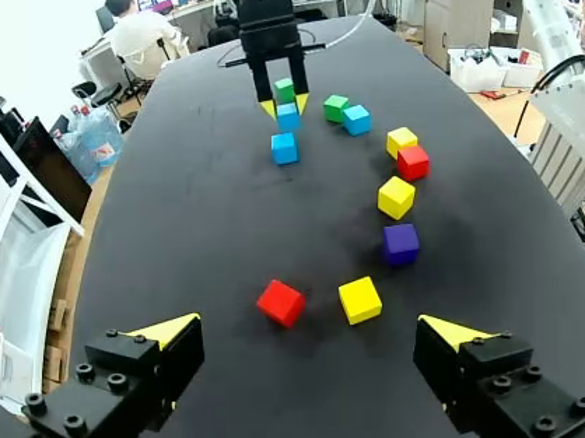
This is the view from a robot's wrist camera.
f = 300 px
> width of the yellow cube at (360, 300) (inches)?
1.3 in
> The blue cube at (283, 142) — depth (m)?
0.390 m
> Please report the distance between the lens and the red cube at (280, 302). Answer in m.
0.254 m
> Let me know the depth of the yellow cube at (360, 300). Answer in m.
0.246 m
